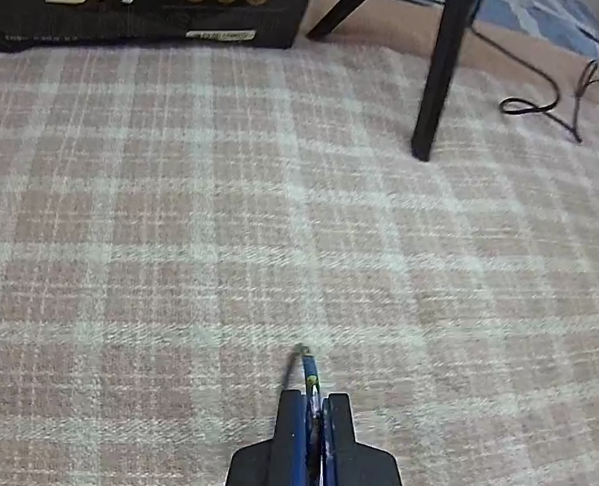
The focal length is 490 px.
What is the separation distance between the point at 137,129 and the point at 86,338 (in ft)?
0.418

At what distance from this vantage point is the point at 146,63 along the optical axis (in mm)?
297

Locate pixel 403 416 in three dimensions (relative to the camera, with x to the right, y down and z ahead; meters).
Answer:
(0.045, 0.075, 0.201)

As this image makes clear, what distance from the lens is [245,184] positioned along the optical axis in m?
0.254

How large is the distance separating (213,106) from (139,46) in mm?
80

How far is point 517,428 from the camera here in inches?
8.22

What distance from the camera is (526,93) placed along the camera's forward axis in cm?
39.4

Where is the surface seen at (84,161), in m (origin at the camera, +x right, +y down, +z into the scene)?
(-0.113, -0.045, 0.240)

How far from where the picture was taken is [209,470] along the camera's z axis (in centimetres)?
17.0

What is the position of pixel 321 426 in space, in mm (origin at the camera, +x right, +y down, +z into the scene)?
(5, 44, 112)

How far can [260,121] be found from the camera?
0.938 ft

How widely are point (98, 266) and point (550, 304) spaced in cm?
24.1

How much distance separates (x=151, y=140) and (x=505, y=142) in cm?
24.6

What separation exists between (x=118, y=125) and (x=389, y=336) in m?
0.185

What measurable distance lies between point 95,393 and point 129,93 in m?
0.182

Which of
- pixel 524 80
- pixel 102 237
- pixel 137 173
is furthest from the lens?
pixel 524 80

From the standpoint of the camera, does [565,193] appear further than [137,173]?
Yes

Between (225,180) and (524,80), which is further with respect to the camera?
(524,80)

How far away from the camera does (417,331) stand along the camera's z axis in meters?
0.227

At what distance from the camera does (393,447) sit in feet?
0.629

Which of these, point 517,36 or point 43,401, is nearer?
point 43,401

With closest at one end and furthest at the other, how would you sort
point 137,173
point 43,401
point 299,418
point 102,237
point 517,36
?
point 299,418, point 43,401, point 102,237, point 137,173, point 517,36

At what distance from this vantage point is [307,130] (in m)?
0.292
